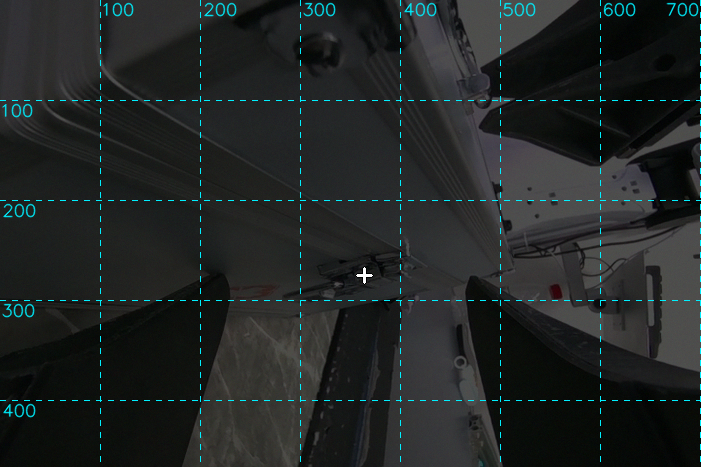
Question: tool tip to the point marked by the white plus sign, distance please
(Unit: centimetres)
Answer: 3.1

